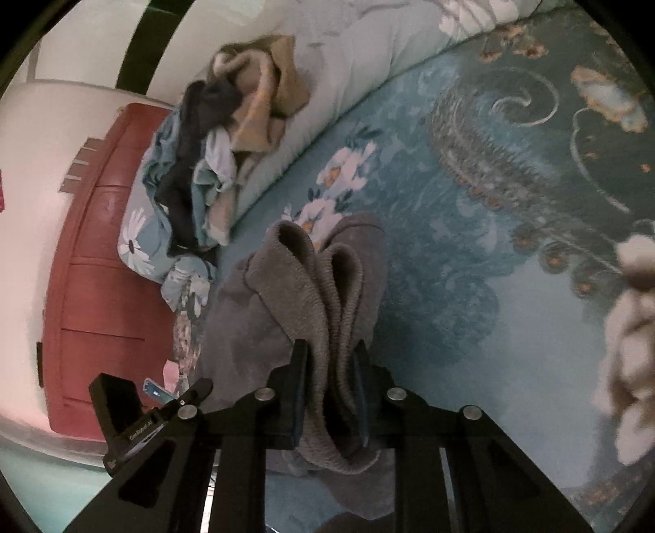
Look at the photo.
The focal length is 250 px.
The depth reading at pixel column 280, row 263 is 134 millimetres.
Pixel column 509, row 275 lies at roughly 139 millimetres from the camera.
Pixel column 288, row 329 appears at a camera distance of 124 millimetres.
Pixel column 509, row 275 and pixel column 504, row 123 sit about 132 millimetres from each other.
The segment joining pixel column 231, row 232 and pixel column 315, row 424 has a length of 487 millimetres.
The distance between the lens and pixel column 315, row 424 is 96 millimetres.
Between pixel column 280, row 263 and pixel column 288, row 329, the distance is 35 millimetres.
